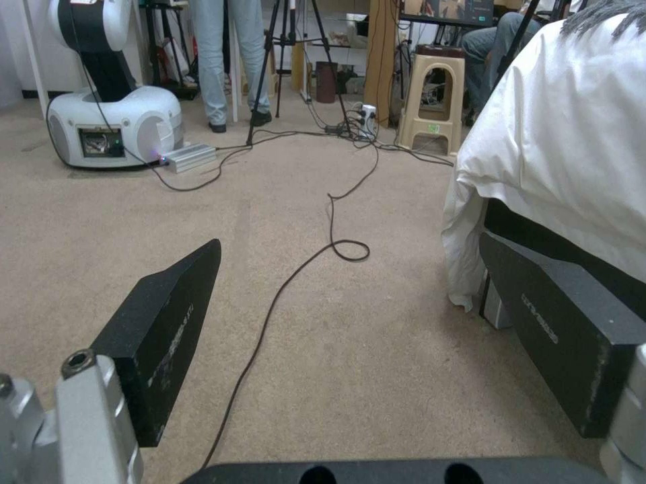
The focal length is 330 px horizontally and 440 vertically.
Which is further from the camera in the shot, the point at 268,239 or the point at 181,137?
the point at 181,137

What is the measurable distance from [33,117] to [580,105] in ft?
9.199

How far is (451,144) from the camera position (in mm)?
1944

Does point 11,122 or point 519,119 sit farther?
point 11,122

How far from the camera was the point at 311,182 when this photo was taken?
59.38 inches

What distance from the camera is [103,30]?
51.66 inches

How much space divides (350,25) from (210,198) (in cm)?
278.2

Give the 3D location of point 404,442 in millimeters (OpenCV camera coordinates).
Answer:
(147, 275, 596)

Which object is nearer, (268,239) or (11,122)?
(268,239)

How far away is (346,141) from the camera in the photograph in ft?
6.699

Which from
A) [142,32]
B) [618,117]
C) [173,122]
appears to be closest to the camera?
[618,117]

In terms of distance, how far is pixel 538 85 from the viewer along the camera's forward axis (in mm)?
567

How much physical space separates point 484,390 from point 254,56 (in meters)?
1.866

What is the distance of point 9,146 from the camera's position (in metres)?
1.664

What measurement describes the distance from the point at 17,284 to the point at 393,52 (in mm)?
2148

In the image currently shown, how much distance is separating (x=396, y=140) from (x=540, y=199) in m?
1.547

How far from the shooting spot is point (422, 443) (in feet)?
1.962

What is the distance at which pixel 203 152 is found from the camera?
162.8 centimetres

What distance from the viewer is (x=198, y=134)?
1.987m

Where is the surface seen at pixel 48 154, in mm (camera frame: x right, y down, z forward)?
(-1373, -333, 1609)

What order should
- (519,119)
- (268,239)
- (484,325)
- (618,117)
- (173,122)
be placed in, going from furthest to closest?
1. (173,122)
2. (268,239)
3. (484,325)
4. (519,119)
5. (618,117)

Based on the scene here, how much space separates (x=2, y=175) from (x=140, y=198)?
0.677 meters

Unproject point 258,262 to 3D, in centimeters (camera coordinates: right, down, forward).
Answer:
(-20.5, 4.5, 100.9)
